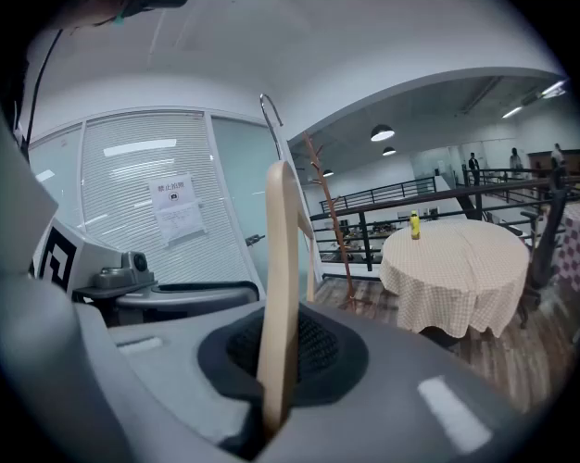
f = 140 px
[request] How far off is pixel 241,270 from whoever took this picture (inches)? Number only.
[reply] 48.8
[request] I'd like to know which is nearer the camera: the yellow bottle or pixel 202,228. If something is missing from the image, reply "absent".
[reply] yellow bottle
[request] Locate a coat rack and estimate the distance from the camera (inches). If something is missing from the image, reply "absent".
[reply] 335,219, 42.4 in
